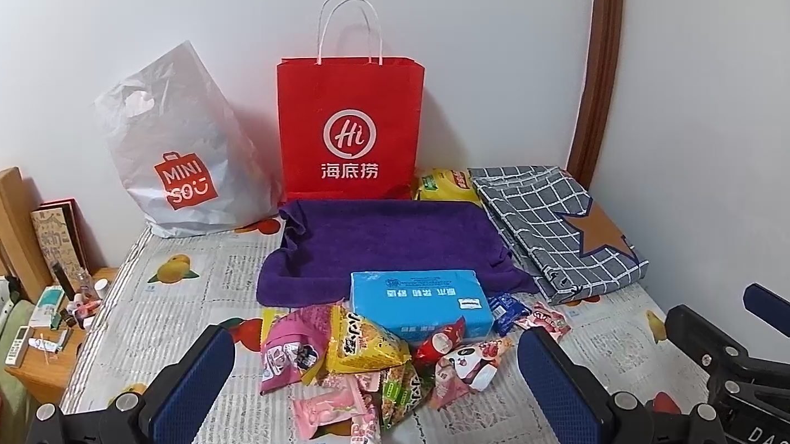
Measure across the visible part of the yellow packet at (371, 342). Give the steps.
Actual size ≈ 7.5 cm
Opposite edges: (331, 338), (407, 346)
Apparent size = √((407 − 331)² + (346 − 338)²) = 76 px
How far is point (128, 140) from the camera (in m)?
0.402
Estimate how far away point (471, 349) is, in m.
0.303
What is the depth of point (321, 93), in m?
0.486
